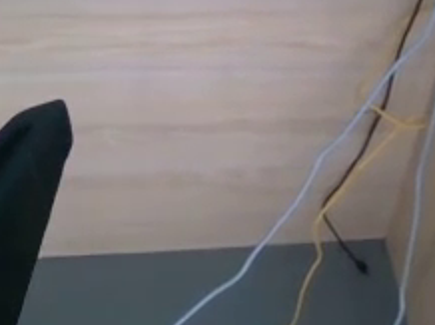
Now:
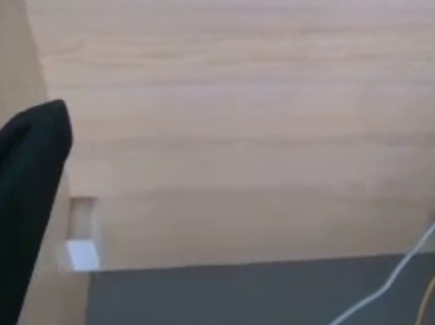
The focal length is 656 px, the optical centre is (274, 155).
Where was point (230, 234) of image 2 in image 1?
[117, 220]
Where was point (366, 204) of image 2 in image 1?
[249, 192]
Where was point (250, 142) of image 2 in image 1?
[116, 127]
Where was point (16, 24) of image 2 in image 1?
out of view
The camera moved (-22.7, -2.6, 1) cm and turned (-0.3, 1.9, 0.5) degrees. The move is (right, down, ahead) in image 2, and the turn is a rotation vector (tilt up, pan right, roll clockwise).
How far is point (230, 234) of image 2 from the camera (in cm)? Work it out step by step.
Match in image 1: (117, 220)
Lens distortion: small
Without the rotation = (117, 220) rotated by (0.3, -1.9, -0.5) degrees = (94, 219)
Shift in x = 94 - 230 = -136 px
Pixels from centre = 94 - 274 = -180 px
Depth = (focal length * move right - pixels from centre * move ahead) / shift = (656 * (-22.7) - (-180) * 1) / (-136) = (-14891.2 - (-180)) / (-136) = -14711.2 / (-136) = 108.2 cm
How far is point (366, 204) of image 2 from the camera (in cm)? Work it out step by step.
Match in image 1: (249, 192)
Lens distortion: small
Without the rotation = (249, 192) rotated by (0.3, -1.9, -0.5) degrees = (227, 189)
Shift in x = 227 - 366 = -139 px
Pixels from centre = 227 - 274 = -47 px
Depth = (focal length * move right - pixels from centre * move ahead) / shift = (656 * (-22.7) - (-47) * 1) / (-139) = (-14891.2 - (-47)) / (-139) = -14844.2 / (-139) = 106.8 cm
